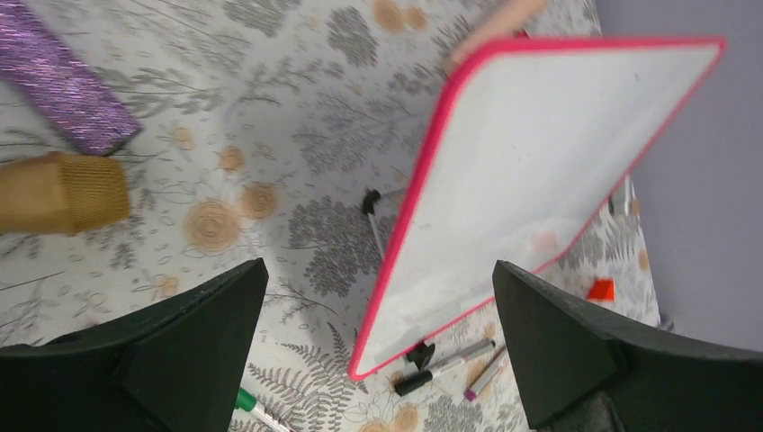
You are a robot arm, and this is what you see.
Panning which way, left or right, would be a mistake if you want the blank whiteboard seen at [554, 110] centred in the shot?
A. right
B. left
B
If this photo were cut into a left photo and a right photo, which one, left or right, would the blank whiteboard seen at [554, 110] mostly fit into?
A. right
B. left
A
